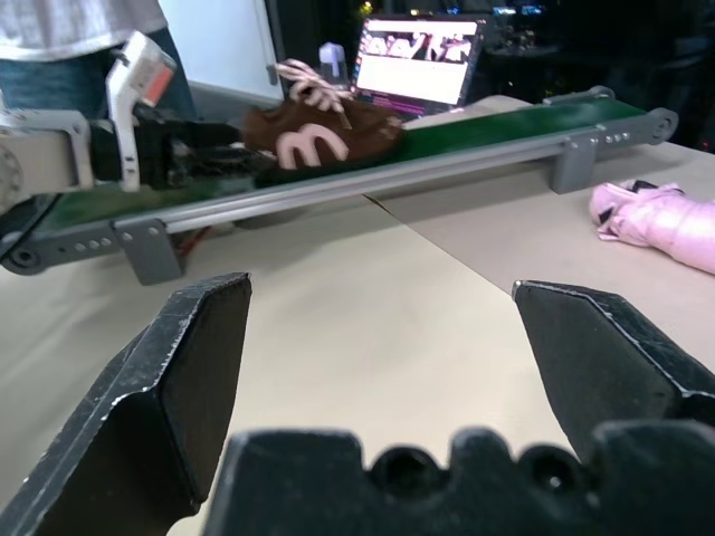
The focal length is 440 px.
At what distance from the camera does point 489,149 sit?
42.5cm

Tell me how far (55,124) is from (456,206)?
382 mm

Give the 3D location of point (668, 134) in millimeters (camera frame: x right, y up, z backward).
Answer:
(355, 149, -489)

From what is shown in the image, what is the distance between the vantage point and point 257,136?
39.5 centimetres

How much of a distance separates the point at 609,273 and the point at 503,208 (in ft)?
0.465

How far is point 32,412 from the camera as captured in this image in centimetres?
31.4

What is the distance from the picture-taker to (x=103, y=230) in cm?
37.1

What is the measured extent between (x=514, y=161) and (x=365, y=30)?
0.789m

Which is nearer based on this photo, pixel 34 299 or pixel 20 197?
pixel 20 197

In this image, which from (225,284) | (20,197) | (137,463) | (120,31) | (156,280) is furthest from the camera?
(120,31)

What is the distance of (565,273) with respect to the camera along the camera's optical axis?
38.6 centimetres

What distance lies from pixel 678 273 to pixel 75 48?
1.025 meters

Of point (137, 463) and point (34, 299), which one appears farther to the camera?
point (34, 299)

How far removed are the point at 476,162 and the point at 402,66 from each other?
0.697 meters

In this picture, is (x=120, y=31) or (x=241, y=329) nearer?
(x=241, y=329)

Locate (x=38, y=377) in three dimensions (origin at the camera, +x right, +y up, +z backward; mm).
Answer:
(-247, -87, -343)

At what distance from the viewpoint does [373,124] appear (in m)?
0.420

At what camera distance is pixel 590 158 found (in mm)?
460

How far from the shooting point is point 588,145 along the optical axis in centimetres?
44.8

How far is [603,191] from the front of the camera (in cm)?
40.8

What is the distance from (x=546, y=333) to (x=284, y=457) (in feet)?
0.209

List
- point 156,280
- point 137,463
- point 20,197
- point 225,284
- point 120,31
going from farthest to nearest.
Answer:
point 120,31 → point 156,280 → point 20,197 → point 225,284 → point 137,463

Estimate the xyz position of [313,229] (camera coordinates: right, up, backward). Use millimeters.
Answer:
(-42, 42, -487)
